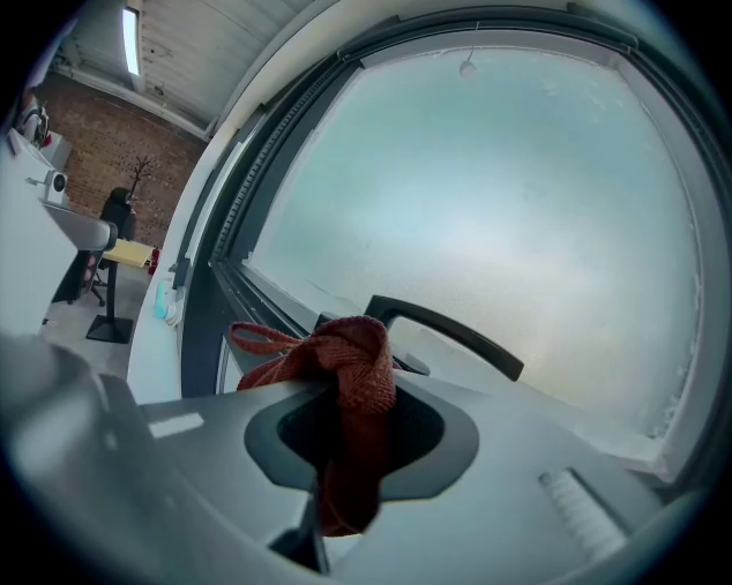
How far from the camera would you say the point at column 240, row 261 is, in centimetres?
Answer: Roughly 36.5 cm.
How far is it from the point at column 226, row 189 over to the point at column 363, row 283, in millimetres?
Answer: 412 mm
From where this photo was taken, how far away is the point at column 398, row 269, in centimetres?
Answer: Depth: 18.5 cm.
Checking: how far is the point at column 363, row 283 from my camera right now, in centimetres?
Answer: I'd say 20.5 cm.
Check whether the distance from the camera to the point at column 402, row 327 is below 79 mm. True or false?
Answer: false
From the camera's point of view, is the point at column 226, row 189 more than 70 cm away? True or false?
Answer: false
